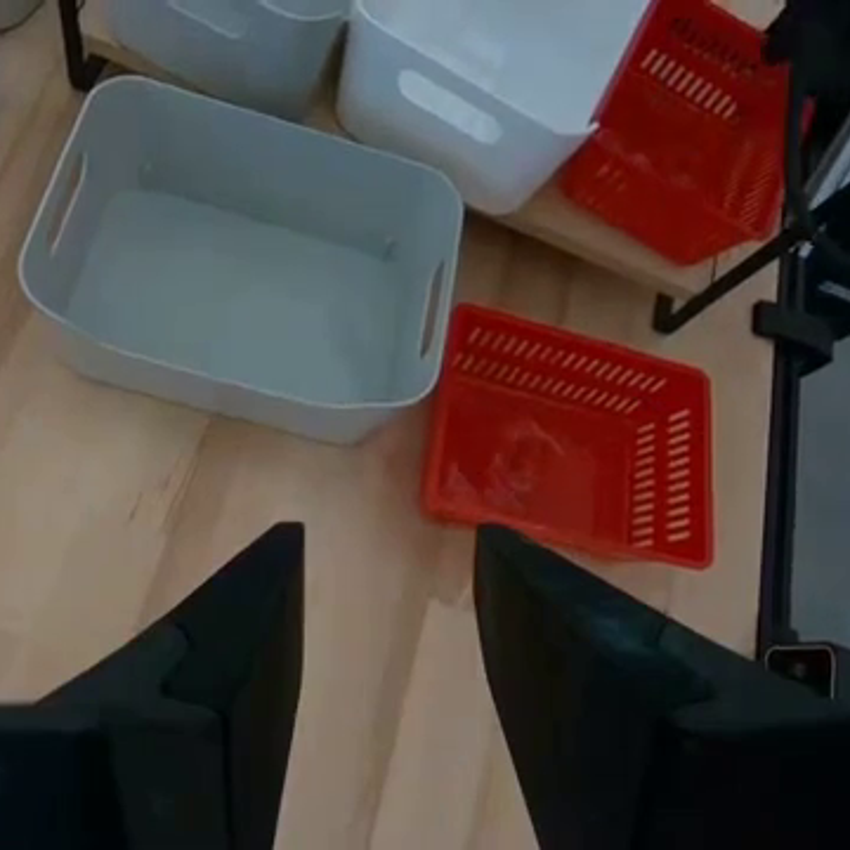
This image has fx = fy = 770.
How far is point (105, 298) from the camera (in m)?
0.421
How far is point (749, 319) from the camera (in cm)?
52.0
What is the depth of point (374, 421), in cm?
38.2
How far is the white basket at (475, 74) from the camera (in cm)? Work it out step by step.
Actual size ≈ 13.3 cm
Edges: (338, 107), (596, 107)
Apparent size = 596 − 338 = 258 px
Distance from the camera = focal length × actual size / apparent size = 770 × 13.3 / 258 = 39.7 cm
